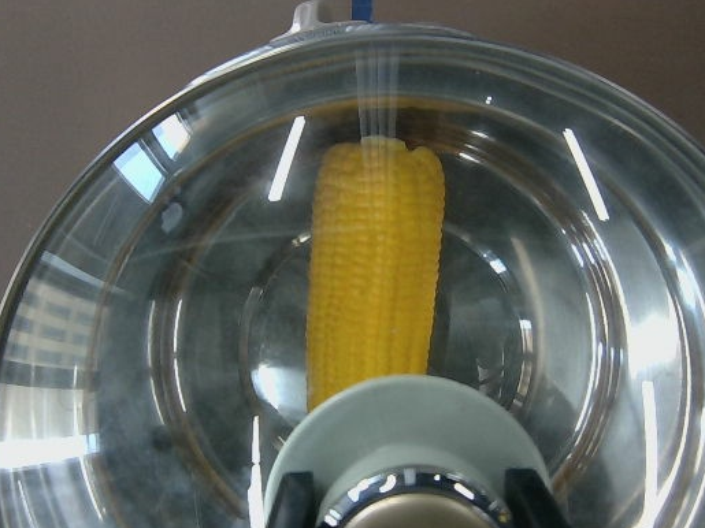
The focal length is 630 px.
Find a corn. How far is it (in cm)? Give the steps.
Position in the image: (379, 192)
Edge pixels: (309, 270), (436, 277)
Apparent span = sqrt((436 - 309)^2 + (277 - 270)^2) = 127 px
Physical span ≈ 4.9 cm
Distance from the camera = focal length * physical span / apparent span = 630 * 4.9 / 127 = 24.3 cm
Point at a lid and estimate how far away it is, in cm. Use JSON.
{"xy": [618, 294], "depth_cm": 25.2}
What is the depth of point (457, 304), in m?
0.300
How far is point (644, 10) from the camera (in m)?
0.309
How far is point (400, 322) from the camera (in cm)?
23.4
